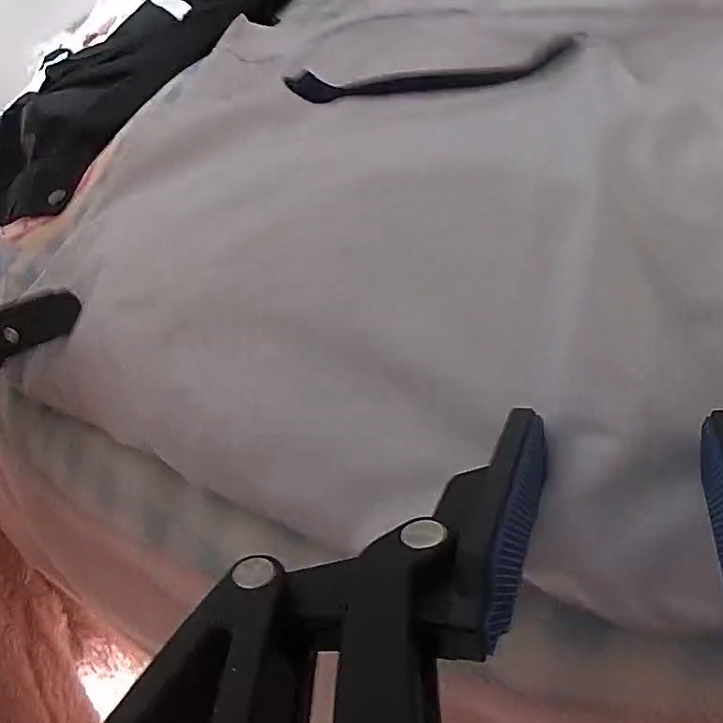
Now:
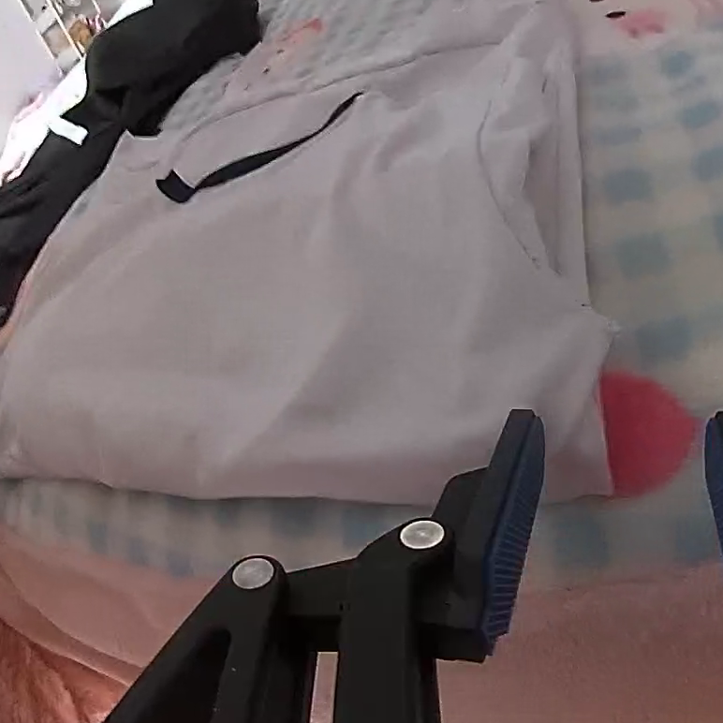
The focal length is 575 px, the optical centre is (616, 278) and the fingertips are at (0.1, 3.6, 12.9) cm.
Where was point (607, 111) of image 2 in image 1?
out of view
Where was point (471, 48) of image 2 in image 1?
[710, 19]
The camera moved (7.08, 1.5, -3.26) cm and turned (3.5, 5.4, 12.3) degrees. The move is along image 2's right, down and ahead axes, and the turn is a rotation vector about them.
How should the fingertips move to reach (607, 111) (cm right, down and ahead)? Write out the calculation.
Same point in image 1: out of view, so can't triangulate
Depth by eye ~ 22.1 cm
Right of the camera ~ -0.4 cm
Down from the camera ~ -6.6 cm
From the fingertips = (right, down, depth) - fingertips = (-0.4, -6.6, 22.1) - (0.1, 3.6, 12.9) = (-0.5, -10.2, 9.2) cm
Would the fingertips close on that exact spot? no
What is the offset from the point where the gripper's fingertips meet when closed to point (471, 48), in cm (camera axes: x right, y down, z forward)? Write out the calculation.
Same point in image 1: (710, 19)
Lens distortion: too large to triangulate
Depth by eye ~ 27.4 cm
Right of the camera ~ -7.5 cm
Down from the camera ~ -11.9 cm
From the fingertips = (right, down, depth) - fingertips = (-7.5, -11.9, 27.4) - (0.1, 3.6, 12.9) = (-7.6, -15.5, 14.5) cm
Would the fingertips close on that exact spot? no
